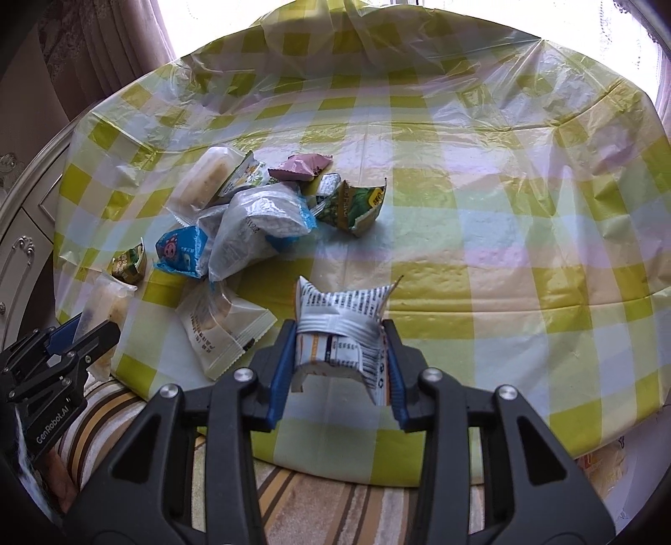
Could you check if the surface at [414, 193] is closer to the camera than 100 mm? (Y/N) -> N
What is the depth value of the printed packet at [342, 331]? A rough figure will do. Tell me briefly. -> The printed packet at [342, 331] has a depth from the camera of 99 mm.
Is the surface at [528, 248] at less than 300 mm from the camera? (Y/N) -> Y
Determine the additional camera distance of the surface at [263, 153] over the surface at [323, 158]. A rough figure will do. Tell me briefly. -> Relative to the surface at [323, 158], the surface at [263, 153] is further back by 45 mm.
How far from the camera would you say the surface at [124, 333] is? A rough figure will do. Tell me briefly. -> Measured from the camera, the surface at [124, 333] is 176 mm away.
